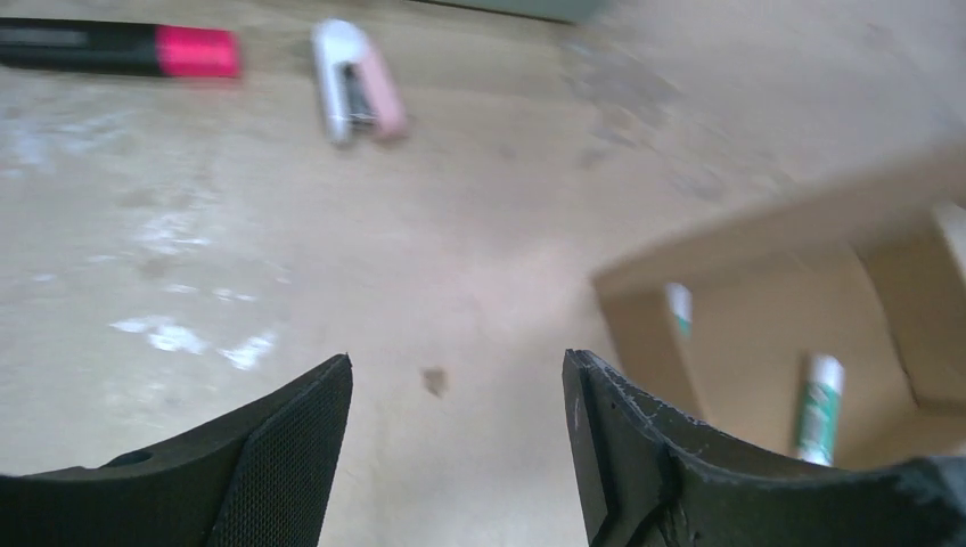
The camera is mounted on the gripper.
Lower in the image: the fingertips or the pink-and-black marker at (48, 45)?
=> the fingertips
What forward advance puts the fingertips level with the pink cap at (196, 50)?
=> approximately 0.179 m
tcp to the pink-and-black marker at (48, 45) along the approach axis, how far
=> approximately 0.160 m
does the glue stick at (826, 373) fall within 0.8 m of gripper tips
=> yes
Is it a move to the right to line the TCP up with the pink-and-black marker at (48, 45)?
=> no
